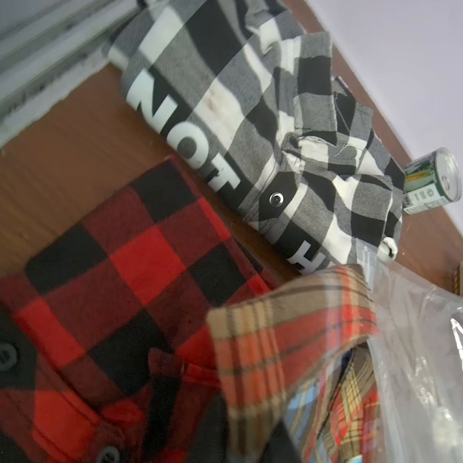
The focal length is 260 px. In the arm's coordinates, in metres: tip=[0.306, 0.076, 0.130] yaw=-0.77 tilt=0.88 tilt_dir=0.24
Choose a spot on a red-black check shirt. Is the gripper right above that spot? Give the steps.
Red-black check shirt: pixel (63, 367)
Going straight down, the gripper lands at: (164, 352)
Gap right in the image ≈ -0.053 m
Gap up in the image ≈ -0.003 m
Image right, in the arm's axes = (cos(yaw), sin(yaw)) = (cos(-0.77), sin(-0.77)) = (0.718, -0.696)
Image up, in the arm's axes = (-sin(yaw), cos(yaw)) = (0.696, 0.718)
Move = gap right * image right + gap up * image up = -0.053 * (0.718, -0.696) + (-0.003) * (0.696, 0.718) = (-0.040, 0.035) m
New position = tip + move = (0.306, 0.076) + (-0.040, 0.035) = (0.266, 0.111) m
Length of the move = sqrt((-0.040)^2 + 0.035^2) = 0.053 m
Lined up (within 0.02 m)? 0.053 >= 0.02, so no
